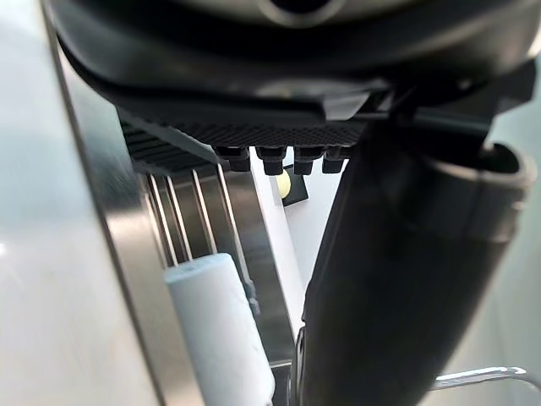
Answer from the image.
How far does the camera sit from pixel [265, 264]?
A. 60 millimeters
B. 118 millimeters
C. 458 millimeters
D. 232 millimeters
C
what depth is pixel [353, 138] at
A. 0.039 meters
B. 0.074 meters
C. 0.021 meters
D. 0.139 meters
B
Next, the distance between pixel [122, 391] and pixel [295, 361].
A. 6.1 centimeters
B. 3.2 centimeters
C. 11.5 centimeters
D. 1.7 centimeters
A
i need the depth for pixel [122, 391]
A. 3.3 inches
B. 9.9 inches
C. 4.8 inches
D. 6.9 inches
A
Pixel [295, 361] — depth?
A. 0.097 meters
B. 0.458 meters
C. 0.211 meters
A
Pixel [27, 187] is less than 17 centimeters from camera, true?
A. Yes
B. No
A
